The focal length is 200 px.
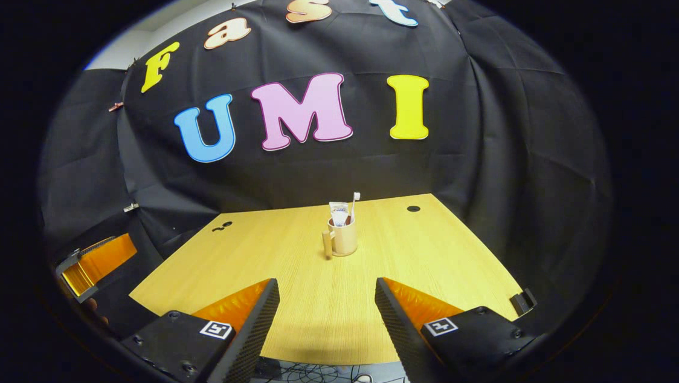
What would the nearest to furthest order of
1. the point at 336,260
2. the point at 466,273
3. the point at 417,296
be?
1. the point at 417,296
2. the point at 466,273
3. the point at 336,260

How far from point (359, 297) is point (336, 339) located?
4.88 inches

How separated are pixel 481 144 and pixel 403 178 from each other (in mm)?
415

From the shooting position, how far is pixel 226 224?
2.556 feet

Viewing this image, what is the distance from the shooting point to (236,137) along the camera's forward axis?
0.713m

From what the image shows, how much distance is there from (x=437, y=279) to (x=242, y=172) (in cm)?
86.3

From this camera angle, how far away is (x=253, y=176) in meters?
0.817

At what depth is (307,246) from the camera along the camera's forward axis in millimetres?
575

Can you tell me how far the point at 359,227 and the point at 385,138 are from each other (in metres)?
0.406

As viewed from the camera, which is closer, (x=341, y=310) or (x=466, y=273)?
(x=341, y=310)

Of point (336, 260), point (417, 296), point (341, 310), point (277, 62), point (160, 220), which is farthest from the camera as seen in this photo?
point (160, 220)

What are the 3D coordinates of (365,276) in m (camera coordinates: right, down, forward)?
(0.066, 0.228, 0.420)

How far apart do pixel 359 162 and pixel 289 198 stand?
1.240 feet

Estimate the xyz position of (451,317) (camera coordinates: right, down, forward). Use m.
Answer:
(0.060, 0.071, 0.067)

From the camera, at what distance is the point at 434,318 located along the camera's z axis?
0.248 ft

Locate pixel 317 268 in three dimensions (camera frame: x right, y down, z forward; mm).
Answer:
(-54, 226, 465)

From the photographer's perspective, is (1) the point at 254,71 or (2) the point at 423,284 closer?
(2) the point at 423,284

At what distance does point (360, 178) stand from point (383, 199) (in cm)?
17.2

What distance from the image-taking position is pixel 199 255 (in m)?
0.533

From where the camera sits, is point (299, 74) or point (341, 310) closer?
point (341, 310)

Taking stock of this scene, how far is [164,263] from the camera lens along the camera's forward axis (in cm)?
46.1

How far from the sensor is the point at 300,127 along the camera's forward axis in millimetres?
709

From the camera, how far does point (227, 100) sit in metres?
0.619
